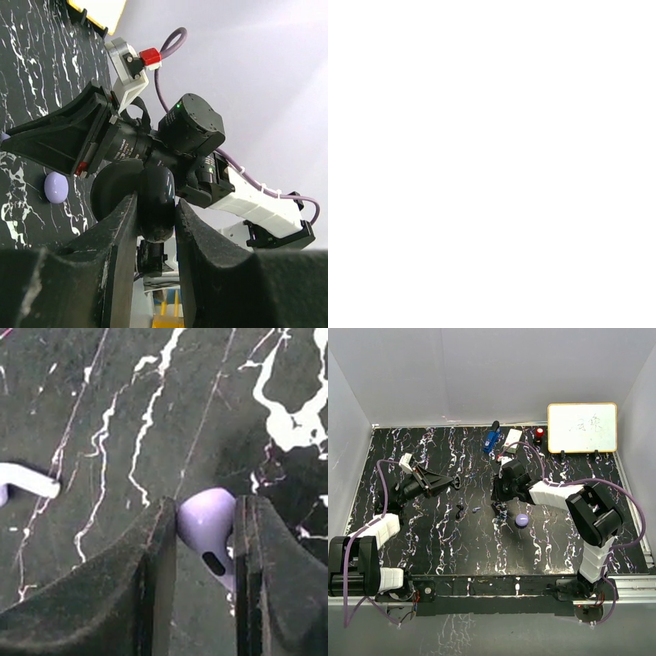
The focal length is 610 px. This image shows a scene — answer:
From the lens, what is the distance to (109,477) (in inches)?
7.47

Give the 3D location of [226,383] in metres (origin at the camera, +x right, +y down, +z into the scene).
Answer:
(0.017, -0.030, 0.165)

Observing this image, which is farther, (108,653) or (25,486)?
(25,486)

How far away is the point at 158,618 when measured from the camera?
4.01 inches

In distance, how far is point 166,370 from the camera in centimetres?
17.3

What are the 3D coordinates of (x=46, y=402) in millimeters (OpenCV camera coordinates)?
(-36, -28, 194)

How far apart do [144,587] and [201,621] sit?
0.329 ft

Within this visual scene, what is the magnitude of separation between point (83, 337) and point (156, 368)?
1.03 inches

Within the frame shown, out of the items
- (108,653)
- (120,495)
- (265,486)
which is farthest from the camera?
(120,495)

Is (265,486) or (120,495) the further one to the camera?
(120,495)

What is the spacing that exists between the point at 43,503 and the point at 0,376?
43 millimetres

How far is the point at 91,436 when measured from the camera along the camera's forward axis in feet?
0.621

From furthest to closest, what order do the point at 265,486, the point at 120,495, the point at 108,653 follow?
1. the point at 120,495
2. the point at 265,486
3. the point at 108,653

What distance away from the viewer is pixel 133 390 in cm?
17.9

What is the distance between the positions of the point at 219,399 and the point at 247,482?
24 millimetres

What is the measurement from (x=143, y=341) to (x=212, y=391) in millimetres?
26

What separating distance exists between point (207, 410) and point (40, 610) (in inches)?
3.96

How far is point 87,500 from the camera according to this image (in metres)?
0.195

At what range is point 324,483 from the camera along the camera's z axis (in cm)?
15.9

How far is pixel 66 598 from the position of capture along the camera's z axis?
3.37 inches

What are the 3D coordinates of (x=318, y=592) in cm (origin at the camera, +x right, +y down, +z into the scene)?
(2.2, 1.4, 8.4)

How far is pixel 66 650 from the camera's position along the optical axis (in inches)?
1.83
